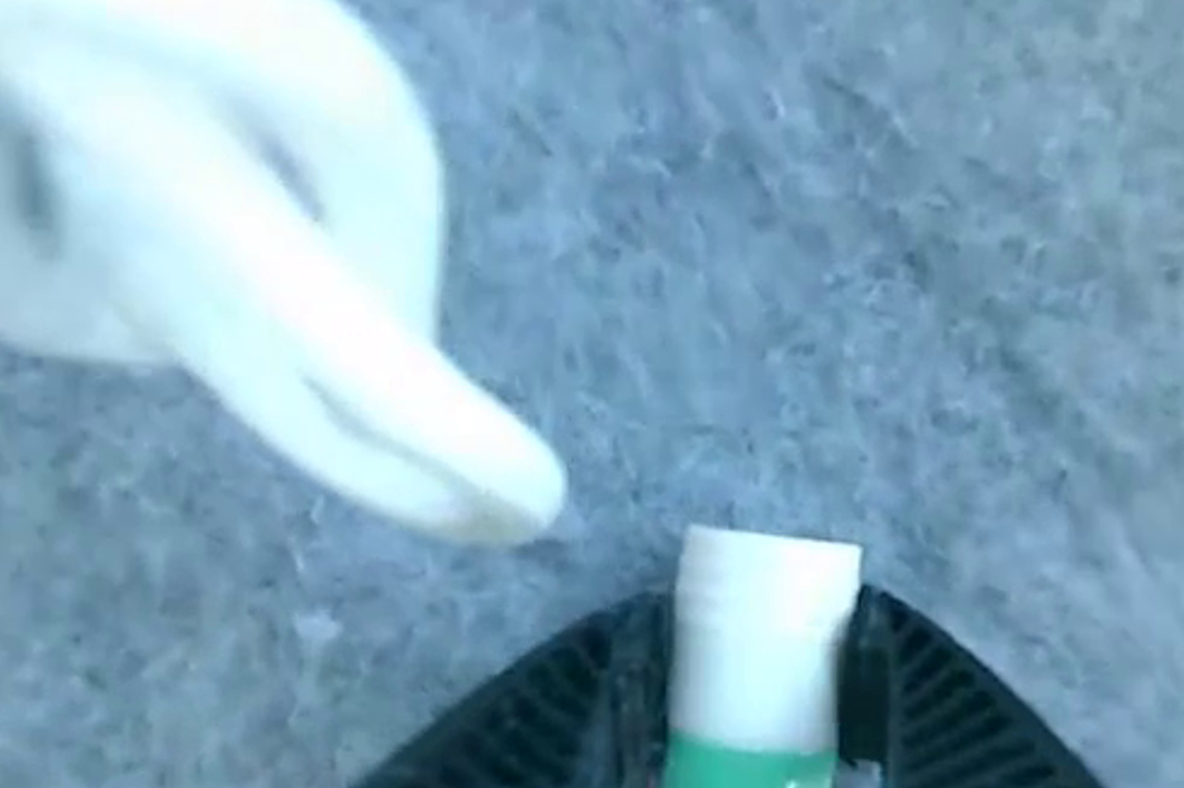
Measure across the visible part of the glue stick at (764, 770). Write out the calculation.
Physical size ≈ 1.7 cm
Edge pixels: (667, 759), (832, 779)
Size in pixels = √((832 − 667)² + (779 − 759)²) = 166 px
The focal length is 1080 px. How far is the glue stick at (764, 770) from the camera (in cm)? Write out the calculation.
Depth = focal length × physical size / size in pixels = 1080 × 1.7 / 166 = 11.1 cm
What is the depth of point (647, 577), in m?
0.13
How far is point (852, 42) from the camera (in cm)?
13.1
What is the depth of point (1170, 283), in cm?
12.9
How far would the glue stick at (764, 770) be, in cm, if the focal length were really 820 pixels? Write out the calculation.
Depth = focal length × physical size / size in pixels = 820 × 1.7 / 166 = 8.4 cm
